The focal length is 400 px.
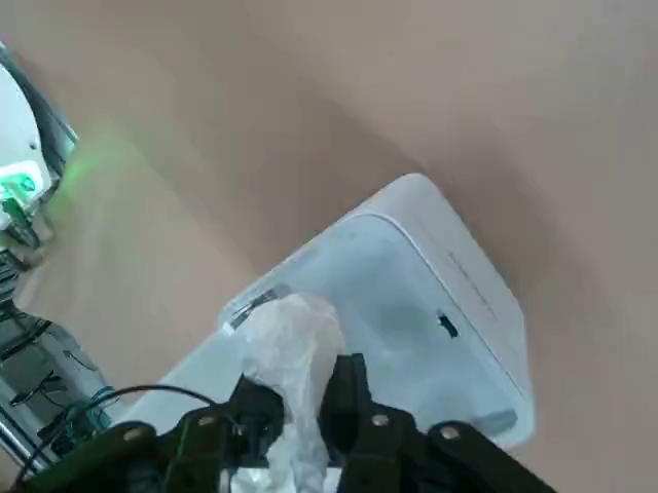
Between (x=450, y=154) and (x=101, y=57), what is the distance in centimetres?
32.1

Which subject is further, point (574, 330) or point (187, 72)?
point (187, 72)

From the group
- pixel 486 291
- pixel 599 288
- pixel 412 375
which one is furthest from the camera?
pixel 599 288

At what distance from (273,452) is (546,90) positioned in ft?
0.801

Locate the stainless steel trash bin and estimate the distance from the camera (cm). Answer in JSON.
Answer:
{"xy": [483, 282], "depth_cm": 24.7}

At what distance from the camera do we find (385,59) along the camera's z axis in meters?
0.265

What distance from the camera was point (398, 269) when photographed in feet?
0.636

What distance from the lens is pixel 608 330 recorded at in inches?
10.88

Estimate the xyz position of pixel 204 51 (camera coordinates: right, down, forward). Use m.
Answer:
(-0.102, -0.159, 0.314)

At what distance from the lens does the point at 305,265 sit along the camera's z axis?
20.9cm

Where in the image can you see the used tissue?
(290, 344)

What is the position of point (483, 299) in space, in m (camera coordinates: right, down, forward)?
(0.088, 0.028, 0.230)

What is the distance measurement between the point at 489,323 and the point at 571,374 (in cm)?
14.0

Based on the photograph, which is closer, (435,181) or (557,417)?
(435,181)

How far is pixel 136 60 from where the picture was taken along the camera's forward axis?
34.3cm

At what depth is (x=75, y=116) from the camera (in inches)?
15.66

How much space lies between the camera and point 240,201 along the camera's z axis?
1.176ft

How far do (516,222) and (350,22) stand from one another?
176mm

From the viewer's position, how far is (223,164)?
0.349 metres
